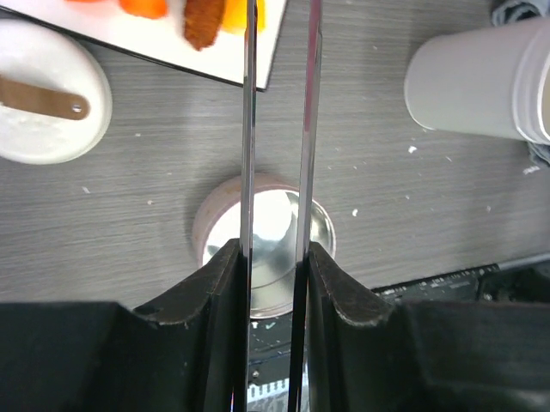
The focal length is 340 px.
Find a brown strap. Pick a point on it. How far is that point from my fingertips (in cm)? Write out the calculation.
Where the fingertips would meet: pixel (270, 245), depth ≈ 14.9 cm
Brown strap: pixel (21, 96), depth ≈ 23.6 cm
Forward = object depth - fingertip depth = 23.6 - 14.9 = 8.7 cm
Right of the fingertips ≈ -17.7 cm
Down from the fingertips ≈ -9.6 cm
Straight-line distance = sqrt(forward^2 + right^2 + down^2) = sqrt(8.7^2 + (-17.7)^2 + (-9.6)^2) = 21.9 cm
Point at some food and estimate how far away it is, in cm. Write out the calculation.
Position in the image: (203, 15)
Edge pixels: (184, 25), (220, 25)
Span in pixels = 220 - 184 = 36 px
Actual span ≈ 2.9 cm
Distance from the camera = focal length * actual span / span in pixels = 340 * 2.9 / 36 = 27.4 cm
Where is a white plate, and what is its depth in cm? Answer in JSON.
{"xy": [155, 39], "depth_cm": 27.6}
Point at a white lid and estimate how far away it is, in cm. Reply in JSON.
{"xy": [39, 56], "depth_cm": 24.7}
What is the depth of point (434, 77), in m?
0.349
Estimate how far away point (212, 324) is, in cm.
8.3
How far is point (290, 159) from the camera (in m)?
0.367
